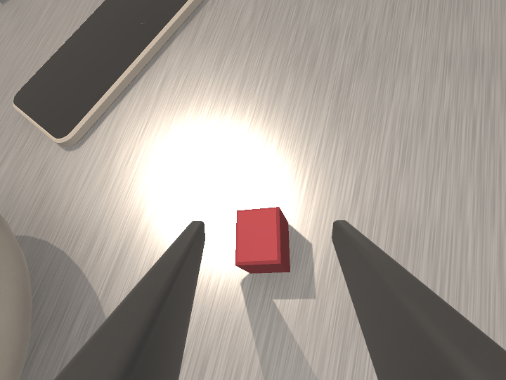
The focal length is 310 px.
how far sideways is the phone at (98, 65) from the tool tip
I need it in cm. Just about 10.7 centimetres left.
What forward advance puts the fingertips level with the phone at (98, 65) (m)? The phone at (98, 65) is 0.117 metres ahead.
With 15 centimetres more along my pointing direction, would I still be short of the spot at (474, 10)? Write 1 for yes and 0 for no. 0
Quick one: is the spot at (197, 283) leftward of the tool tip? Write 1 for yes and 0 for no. 1
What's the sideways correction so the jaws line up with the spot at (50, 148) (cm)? It's 13.4 centimetres left.
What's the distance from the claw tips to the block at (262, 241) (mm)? approx 5 millimetres
